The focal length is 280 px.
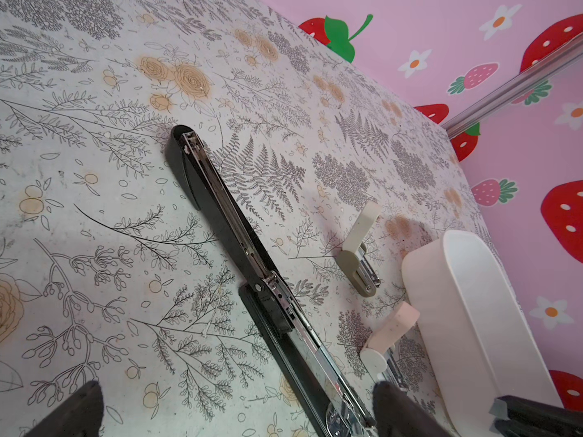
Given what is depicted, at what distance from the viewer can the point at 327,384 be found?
0.724ft

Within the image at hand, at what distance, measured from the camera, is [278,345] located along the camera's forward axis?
22.9 centimetres

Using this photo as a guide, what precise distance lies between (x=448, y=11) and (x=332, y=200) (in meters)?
0.481

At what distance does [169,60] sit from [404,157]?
462 millimetres

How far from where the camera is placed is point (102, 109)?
213 mm

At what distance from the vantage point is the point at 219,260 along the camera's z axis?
0.759 feet

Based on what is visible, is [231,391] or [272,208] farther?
[272,208]

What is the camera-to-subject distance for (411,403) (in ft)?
0.267

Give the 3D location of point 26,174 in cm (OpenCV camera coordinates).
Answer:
(-17.8, -2.9, 15.8)

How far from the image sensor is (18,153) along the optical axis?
16.0 cm

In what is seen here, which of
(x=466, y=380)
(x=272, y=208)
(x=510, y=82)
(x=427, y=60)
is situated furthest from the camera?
(x=510, y=82)

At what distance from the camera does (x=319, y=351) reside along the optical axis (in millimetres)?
227

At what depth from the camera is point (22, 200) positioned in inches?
5.98

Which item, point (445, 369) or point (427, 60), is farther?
point (427, 60)

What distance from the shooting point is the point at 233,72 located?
0.349 metres

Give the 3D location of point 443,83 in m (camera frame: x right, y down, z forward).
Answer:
(0.352, -0.301, 0.766)

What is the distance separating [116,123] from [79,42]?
0.266 feet

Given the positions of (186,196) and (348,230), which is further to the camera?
(348,230)

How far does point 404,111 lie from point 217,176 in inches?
23.51

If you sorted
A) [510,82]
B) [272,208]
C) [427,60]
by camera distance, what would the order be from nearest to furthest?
1. [272,208]
2. [427,60]
3. [510,82]

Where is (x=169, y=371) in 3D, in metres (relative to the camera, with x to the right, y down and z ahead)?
(-0.083, 0.099, 0.172)

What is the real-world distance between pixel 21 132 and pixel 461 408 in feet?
1.637

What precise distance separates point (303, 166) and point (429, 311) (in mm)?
231
